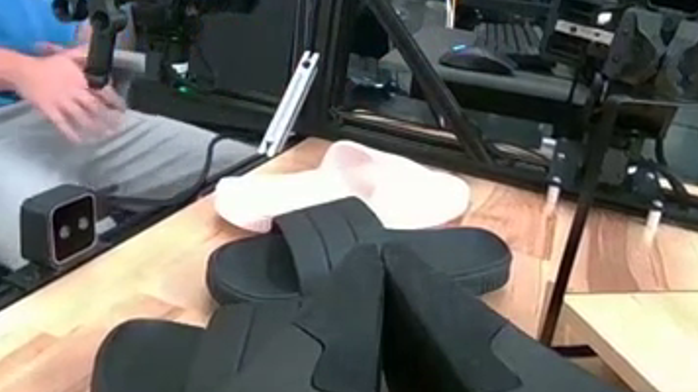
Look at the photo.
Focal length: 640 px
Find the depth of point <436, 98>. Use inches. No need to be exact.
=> About 30 in.
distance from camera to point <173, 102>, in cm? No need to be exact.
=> About 89 cm.
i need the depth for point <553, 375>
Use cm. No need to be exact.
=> About 6 cm.
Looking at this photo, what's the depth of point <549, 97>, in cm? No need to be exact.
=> About 102 cm.
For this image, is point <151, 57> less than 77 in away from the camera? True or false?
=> True.
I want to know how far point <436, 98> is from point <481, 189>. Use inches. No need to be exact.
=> About 5 in.
